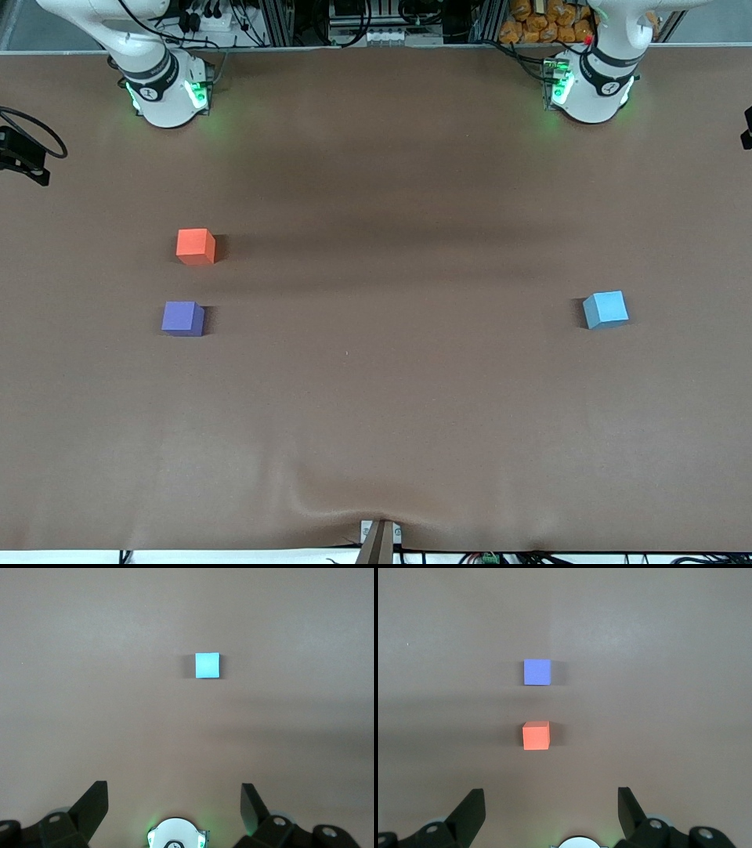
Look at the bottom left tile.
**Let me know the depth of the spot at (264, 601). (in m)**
Approximately 0.587 m.

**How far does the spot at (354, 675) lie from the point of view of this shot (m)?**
Approximately 0.616 m.

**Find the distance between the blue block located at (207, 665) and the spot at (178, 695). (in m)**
Approximately 0.131 m.

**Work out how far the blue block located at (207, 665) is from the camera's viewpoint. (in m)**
Approximately 0.561 m.

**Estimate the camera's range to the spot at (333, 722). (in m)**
Approximately 0.643 m.

